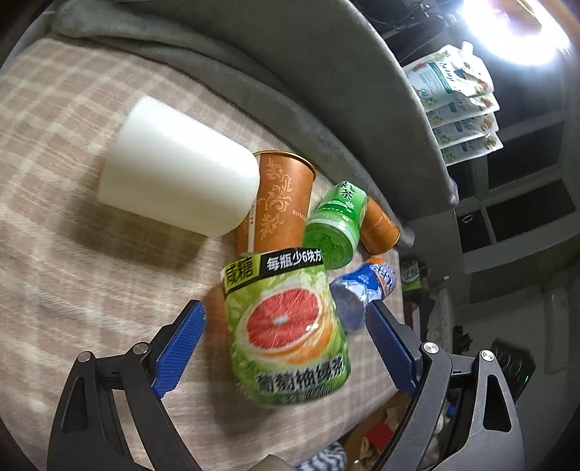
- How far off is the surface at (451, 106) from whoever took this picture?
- About 32.4 cm.
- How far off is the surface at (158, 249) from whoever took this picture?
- About 14.5 cm.
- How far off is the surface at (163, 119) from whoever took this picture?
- About 9.3 cm.
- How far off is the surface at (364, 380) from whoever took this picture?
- About 28.6 cm.
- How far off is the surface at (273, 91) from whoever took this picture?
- About 23.7 cm.
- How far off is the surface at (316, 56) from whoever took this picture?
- About 20.9 cm.
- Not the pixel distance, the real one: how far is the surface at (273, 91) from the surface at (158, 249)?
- About 23.0 cm.
